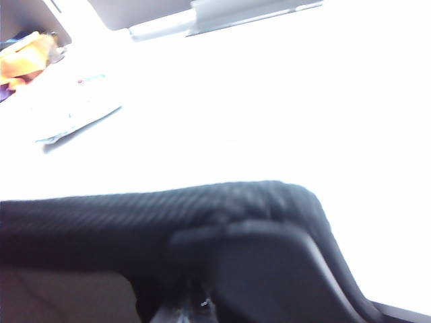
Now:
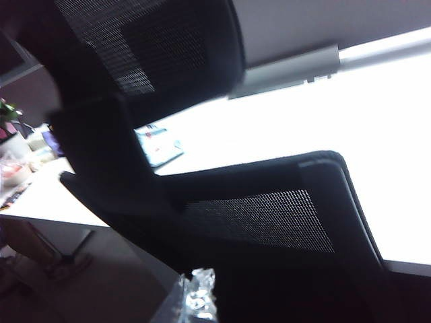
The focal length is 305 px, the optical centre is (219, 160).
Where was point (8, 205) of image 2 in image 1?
out of view
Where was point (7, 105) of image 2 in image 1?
out of view
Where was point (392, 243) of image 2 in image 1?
[394, 268]
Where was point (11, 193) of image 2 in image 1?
out of view
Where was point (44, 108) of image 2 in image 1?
out of view
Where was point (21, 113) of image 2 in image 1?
out of view
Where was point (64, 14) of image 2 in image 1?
out of view
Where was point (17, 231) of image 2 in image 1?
out of view
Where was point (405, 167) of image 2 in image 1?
[415, 140]
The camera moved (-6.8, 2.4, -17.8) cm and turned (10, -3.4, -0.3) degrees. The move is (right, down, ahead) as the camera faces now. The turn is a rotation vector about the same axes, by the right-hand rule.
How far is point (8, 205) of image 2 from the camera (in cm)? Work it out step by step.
Same point in image 1: out of view, so can't triangulate
Depth by eye: about 116.6 cm
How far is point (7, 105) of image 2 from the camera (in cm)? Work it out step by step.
Same point in image 1: out of view, so can't triangulate
Depth by eye: about 152.6 cm
